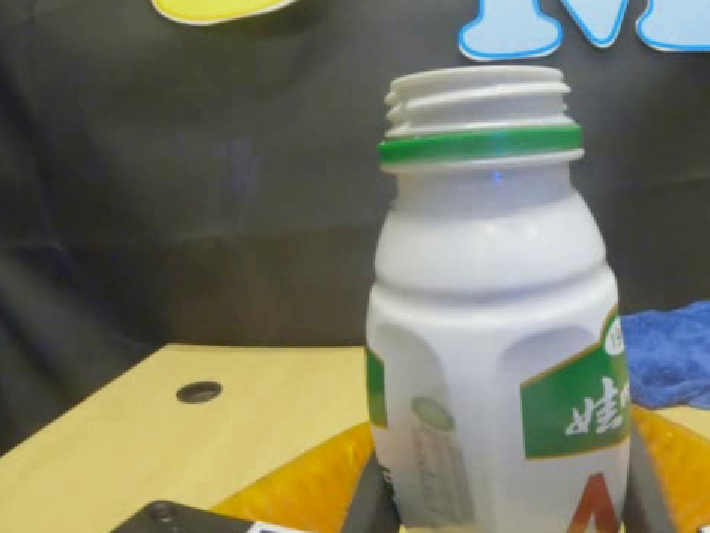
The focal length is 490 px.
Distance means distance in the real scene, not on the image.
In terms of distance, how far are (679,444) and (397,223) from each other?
0.316 ft

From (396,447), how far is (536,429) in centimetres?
3.3

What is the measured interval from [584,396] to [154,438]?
0.50 metres

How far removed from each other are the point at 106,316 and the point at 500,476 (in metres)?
0.77

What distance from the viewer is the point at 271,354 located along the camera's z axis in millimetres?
664

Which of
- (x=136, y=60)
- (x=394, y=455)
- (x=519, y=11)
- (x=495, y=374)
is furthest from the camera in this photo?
(x=136, y=60)

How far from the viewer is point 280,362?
2.096ft

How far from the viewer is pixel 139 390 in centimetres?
57.6

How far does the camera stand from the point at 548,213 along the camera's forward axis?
0.262 ft

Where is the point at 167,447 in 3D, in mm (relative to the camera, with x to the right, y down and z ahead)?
(-206, 212, 441)

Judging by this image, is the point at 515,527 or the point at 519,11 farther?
the point at 519,11

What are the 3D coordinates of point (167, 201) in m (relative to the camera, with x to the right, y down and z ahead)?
(-0.267, -0.091, 0.636)

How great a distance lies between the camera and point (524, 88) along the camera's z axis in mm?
76

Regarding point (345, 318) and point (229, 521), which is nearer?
point (229, 521)

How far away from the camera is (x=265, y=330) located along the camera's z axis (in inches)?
25.79

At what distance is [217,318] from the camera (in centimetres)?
66.7

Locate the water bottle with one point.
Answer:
[494, 359]

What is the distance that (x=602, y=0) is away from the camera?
447 millimetres
